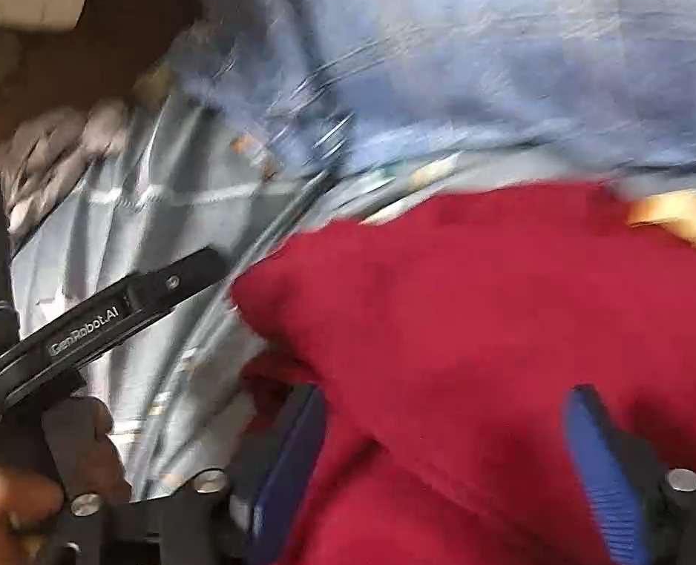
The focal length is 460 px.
**Is the spot at x=287, y=125 nearer the camera than the spot at x=599, y=168, or is it the reverse?**
The spot at x=599, y=168 is closest.

**Measure the spot at x=287, y=125 to the spot at x=599, y=168, straight line.**
0.311 metres or so.

**Find the distance between the spot at x=97, y=34 and the camera.**
I'd estimate 0.467 metres.

**Camera-to-spot at x=568, y=170 range?**
It's 0.273 metres away.

